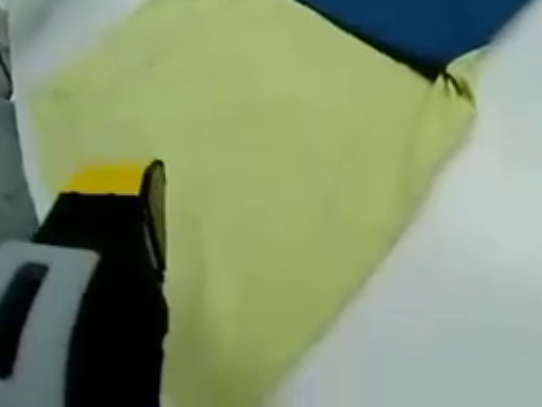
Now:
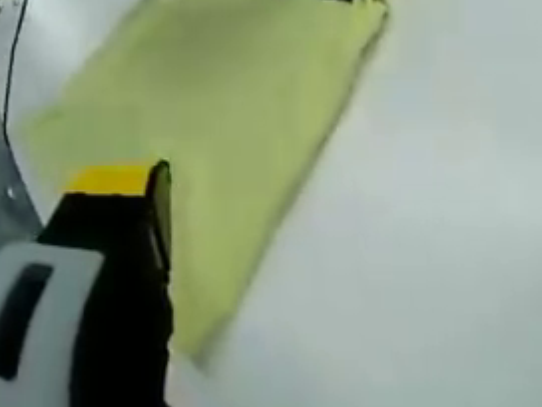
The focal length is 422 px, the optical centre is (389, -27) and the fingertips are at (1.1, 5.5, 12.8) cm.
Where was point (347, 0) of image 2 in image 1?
[428, 80]
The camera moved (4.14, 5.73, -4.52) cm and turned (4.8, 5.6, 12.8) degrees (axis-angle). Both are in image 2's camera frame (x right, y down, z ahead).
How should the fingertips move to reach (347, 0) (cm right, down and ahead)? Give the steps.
Match in image 1: (428, 80)
Lens distortion: small
Without the rotation = (428, 80) rotated by (-4.8, -5.6, -12.8) degrees = (414, 110)
Shift in y = 110 - 0 = 110 px
Pixels from centre = 110 - (-27) = 137 px
Depth = (focal length * move down - pixels from centre * move ahead) / shift = (422 * 5.73 - 137 * (-4.52)) / 110 = (2418.06 - (-619.24)) / 110 = 3037.3 / 110 = 27.6 cm
Right of the camera = (x - centre x) * depth / focal length = (347 - 389) * 27.6 / 422 = -2.7 cm
Down from the camera = (y - centre y) * depth / focal length = (0 - (-27)) * 27.6 / 422 = 1.8 cm
From the fingertips = (right, down, depth) - fingertips = (-2.7, 1.8, 27.6) - (1.1, 5.5, 12.8) = (-3.8, -3.7, 14.8) cm
Is that point where the fingertips would close? no
